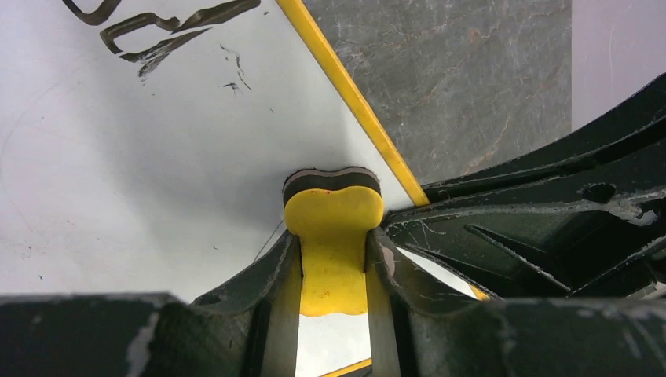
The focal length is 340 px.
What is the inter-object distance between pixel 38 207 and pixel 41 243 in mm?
23

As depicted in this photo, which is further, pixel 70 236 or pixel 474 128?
pixel 474 128

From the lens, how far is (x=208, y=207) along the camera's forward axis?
0.152 metres

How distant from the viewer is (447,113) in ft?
1.244

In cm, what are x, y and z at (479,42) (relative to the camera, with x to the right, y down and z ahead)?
(16.5, -17.2, 39.4)

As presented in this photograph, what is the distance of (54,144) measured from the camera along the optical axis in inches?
5.34

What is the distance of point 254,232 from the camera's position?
0.515ft

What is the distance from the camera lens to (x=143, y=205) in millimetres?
156

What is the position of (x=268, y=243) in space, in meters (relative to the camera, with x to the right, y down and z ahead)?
(-0.032, 0.025, 0.158)

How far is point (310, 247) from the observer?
0.130 meters

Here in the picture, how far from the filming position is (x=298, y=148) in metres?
0.131

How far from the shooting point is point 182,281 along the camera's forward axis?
175 mm

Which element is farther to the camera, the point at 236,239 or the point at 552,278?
the point at 236,239

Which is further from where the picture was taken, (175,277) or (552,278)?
(175,277)

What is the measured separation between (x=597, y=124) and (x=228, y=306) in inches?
5.64

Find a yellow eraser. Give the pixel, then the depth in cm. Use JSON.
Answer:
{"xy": [333, 213], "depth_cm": 12.2}

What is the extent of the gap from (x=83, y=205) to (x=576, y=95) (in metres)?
0.678

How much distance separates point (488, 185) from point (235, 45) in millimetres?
108
